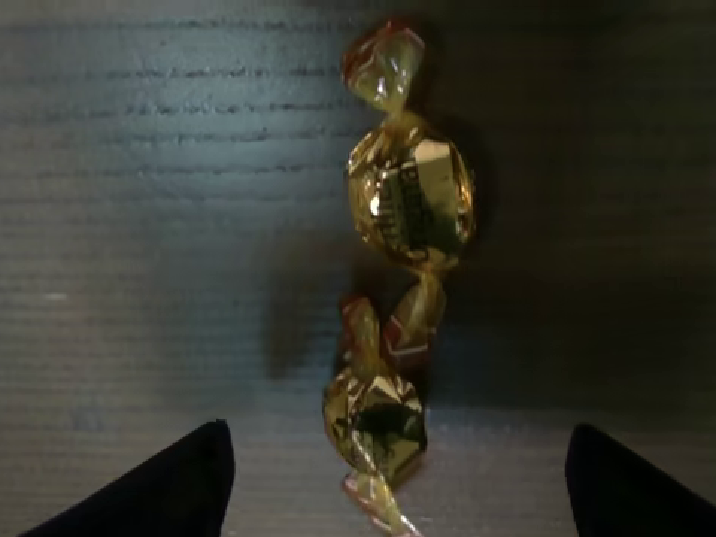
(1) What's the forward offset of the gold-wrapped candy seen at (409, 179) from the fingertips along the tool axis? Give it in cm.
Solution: 0.6cm
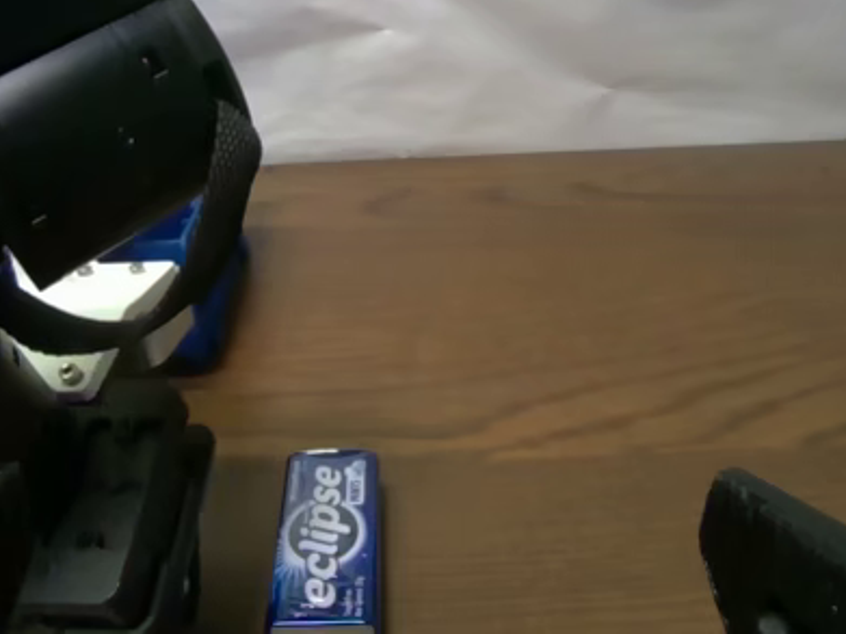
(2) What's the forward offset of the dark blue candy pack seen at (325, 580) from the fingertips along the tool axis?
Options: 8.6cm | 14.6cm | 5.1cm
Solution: 8.6cm
